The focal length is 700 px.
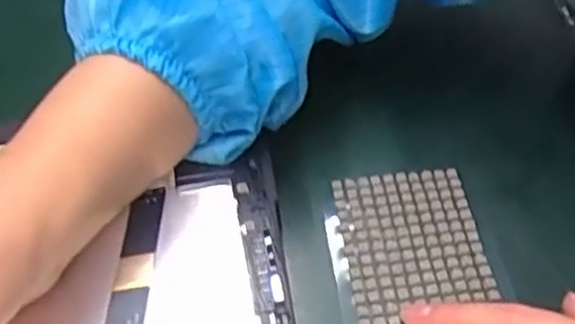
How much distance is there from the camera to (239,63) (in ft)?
0.860

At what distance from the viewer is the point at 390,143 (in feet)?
1.104

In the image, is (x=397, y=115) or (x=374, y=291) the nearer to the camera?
(x=374, y=291)

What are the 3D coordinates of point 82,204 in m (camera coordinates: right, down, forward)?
(-0.071, 0.015, 0.240)

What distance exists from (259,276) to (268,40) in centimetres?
9.3

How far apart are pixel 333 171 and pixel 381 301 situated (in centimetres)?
7.1

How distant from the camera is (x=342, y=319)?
273 mm

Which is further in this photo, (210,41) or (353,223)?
(353,223)

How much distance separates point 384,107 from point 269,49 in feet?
0.299

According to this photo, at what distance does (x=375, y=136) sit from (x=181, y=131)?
0.106 m

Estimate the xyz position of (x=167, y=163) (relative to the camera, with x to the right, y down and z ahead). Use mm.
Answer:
(-48, 0, 280)

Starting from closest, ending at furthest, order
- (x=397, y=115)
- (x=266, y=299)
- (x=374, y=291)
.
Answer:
(x=266, y=299) < (x=374, y=291) < (x=397, y=115)

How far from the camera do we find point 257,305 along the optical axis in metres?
0.251

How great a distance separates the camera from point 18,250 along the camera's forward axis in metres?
0.218

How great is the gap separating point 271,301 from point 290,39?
4.28 inches

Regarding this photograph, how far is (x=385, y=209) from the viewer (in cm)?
30.8

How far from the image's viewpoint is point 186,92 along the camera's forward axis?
26.7 centimetres

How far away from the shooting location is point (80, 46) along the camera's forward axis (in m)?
0.294

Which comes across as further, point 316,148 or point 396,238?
point 316,148

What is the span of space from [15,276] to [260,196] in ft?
0.344

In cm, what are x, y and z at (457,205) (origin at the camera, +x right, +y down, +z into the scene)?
(7.6, 1.9, 30.9)

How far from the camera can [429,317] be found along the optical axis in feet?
0.860

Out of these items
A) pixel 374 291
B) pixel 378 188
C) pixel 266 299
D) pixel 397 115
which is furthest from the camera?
pixel 397 115
